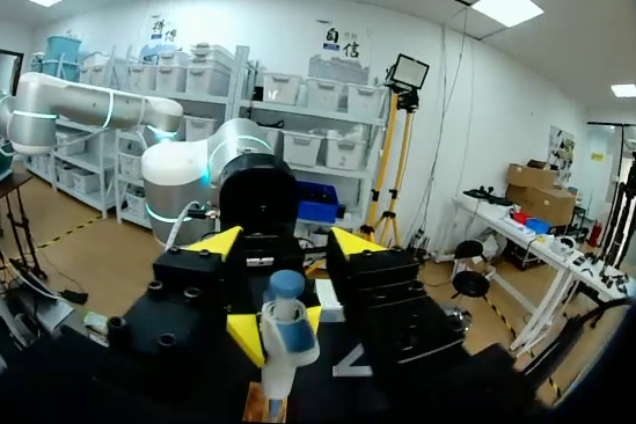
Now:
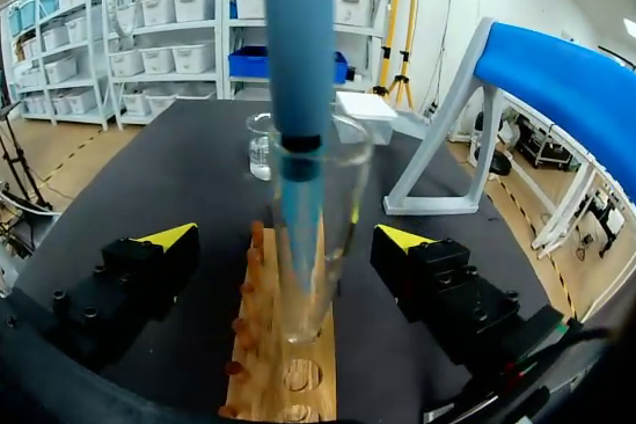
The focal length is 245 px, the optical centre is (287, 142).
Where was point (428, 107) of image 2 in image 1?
[414, 233]
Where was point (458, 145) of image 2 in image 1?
[442, 265]
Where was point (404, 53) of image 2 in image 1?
[393, 191]
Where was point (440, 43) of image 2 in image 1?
[430, 173]
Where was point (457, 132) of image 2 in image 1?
[443, 252]
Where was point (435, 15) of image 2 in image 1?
[426, 146]
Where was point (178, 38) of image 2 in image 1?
hidden
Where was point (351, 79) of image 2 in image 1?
[341, 217]
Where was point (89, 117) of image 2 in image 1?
[90, 200]
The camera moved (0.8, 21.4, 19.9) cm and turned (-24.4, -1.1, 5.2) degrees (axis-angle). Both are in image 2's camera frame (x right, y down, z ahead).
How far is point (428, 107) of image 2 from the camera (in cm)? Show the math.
In image 1: (414, 233)
Lens distortion: too large to triangulate
Depth by eye ≈ 226.4 cm
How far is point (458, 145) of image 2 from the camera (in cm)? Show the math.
In image 1: (442, 265)
Lens distortion: too large to triangulate
Depth by eye ≈ 213.8 cm
